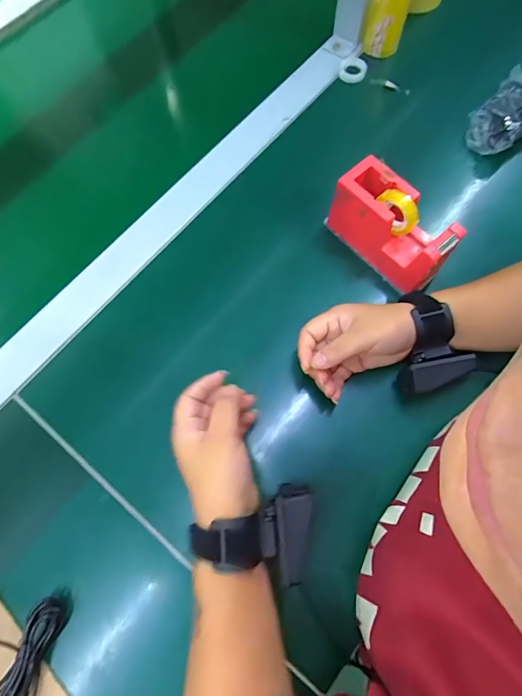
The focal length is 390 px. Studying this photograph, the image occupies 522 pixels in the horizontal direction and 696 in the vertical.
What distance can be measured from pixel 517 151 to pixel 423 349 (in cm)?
28.6

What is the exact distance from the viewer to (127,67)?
1.01 meters

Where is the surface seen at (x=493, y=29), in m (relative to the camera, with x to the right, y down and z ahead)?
(0.350, -0.479, 0.593)

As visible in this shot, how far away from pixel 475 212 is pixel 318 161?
0.768ft

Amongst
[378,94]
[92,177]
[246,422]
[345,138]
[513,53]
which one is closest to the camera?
[246,422]

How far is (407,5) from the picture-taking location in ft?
1.65

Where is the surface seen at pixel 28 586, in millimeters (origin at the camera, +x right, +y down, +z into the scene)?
(-210, 215, 356)

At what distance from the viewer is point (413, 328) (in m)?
0.35

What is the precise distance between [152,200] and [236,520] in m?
0.83

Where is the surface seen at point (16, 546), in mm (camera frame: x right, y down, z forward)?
(-227, 184, 366)

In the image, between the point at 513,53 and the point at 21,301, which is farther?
the point at 21,301

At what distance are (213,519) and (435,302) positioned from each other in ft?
0.86

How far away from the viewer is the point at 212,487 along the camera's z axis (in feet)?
0.92

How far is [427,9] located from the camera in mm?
527

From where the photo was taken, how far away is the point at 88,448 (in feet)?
1.74

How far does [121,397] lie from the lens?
554 mm

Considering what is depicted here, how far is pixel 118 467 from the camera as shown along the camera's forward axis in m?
0.54

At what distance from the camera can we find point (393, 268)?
1.355 feet

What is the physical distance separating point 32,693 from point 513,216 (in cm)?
67.2

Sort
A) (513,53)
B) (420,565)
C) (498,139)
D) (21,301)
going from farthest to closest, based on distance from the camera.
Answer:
(21,301), (513,53), (498,139), (420,565)

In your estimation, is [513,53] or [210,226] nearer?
[210,226]

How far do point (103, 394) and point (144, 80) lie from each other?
91.2 cm

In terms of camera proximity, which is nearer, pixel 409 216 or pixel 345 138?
pixel 409 216
